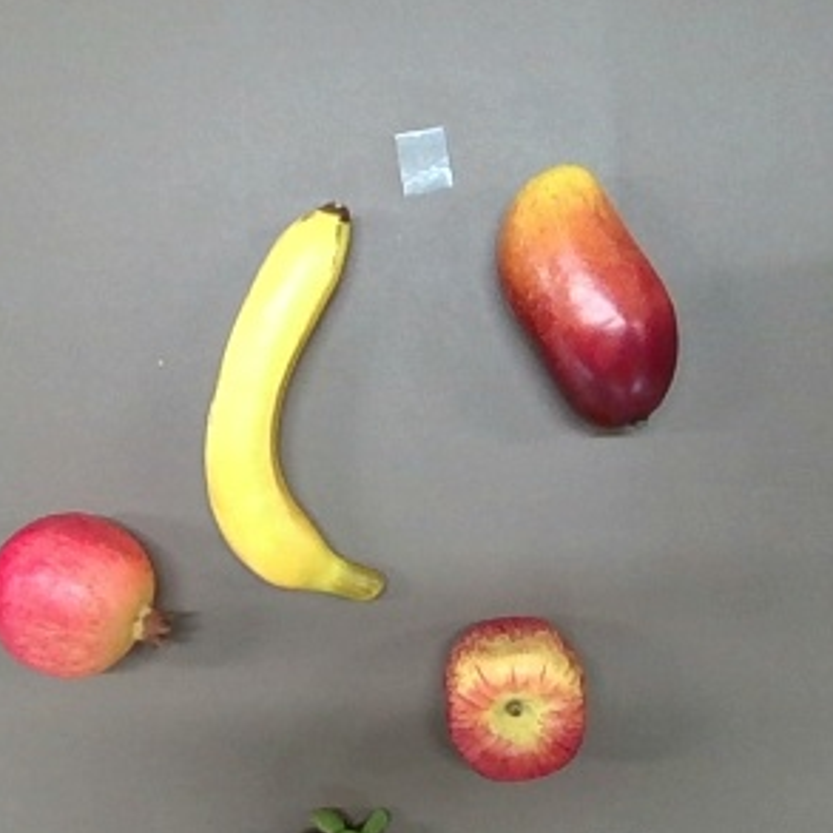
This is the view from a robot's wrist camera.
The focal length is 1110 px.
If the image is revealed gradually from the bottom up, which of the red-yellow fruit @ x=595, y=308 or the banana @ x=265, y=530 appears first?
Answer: the banana
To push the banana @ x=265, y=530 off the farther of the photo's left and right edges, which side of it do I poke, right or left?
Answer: left
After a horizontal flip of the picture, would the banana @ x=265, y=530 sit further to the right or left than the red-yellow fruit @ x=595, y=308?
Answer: right
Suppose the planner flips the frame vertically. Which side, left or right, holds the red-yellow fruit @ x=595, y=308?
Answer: right
